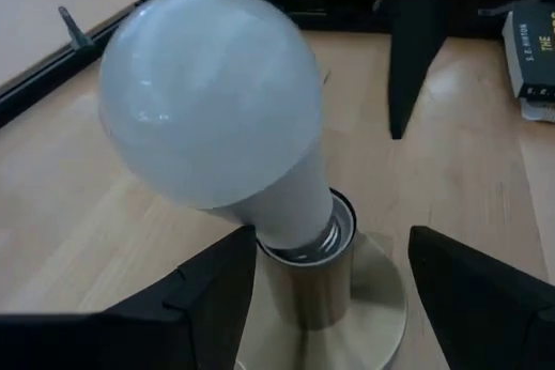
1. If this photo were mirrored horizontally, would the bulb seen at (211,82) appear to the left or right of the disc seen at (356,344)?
right
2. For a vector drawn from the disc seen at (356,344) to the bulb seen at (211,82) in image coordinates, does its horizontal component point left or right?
left
